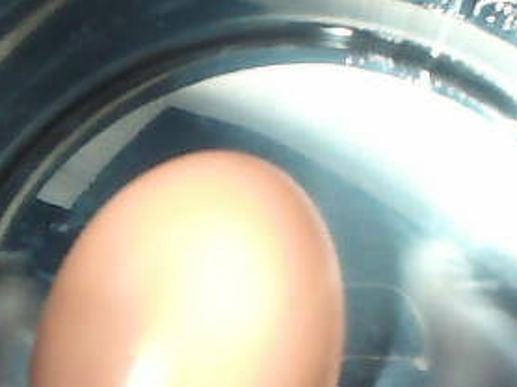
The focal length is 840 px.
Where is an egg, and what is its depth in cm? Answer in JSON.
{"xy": [185, 348], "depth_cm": 10.1}
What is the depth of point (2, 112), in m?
0.151
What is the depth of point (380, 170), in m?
0.172
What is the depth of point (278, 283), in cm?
10.6
